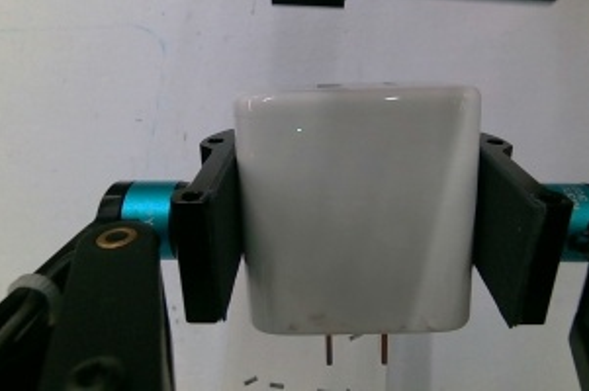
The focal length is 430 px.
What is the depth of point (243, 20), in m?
0.31
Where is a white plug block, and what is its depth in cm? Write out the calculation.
Position in the image: (357, 155)
Edges: (243, 210), (474, 210)
Apparent size = 474 - 243 = 231 px
Physical size ≈ 4.2 cm
Depth = focal length * physical size / apparent size = 430 * 4.2 / 231 = 7.8 cm
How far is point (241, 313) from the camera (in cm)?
23.3
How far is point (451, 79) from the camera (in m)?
0.27
